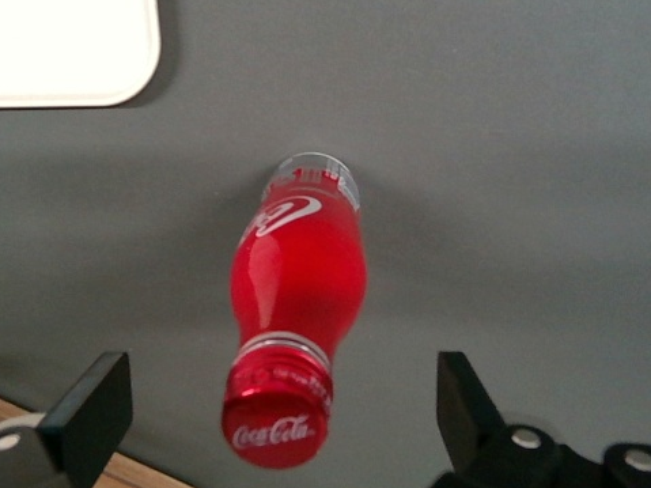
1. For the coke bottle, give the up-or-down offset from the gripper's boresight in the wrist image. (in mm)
16 mm up
